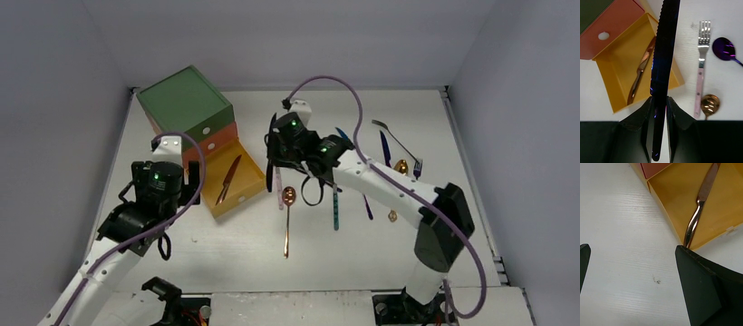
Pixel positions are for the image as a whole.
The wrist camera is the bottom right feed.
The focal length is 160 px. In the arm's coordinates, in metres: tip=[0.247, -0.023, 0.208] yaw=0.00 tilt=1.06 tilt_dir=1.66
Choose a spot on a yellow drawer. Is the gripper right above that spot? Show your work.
Yellow drawer: at (739, 178)
Going straight down, the gripper lands at: (649, 253)
Gap right in the picture ≈ 0.188 m
Gap up in the picture ≈ 0.157 m
Picture right, in the arm's axes = (cos(yaw), sin(yaw)) = (cos(0.00), sin(0.00)) = (1.000, 0.000)
Picture up, in the arm's axes = (-sin(yaw), cos(yaw)) = (0.000, 1.000)
Move = gap right × picture right + gap up × picture up = 0.188 × (1.000, 0.000) + 0.157 × (0.000, 1.000) = (0.188, 0.157) m
Goal = tip + move = (0.247, -0.023) + (0.188, 0.157) = (0.435, 0.134) m
Length of the move = √(0.188² + 0.157²) = 0.245 m
Lined up (within 0.02 m)? 0.245 ≥ 0.02, so no
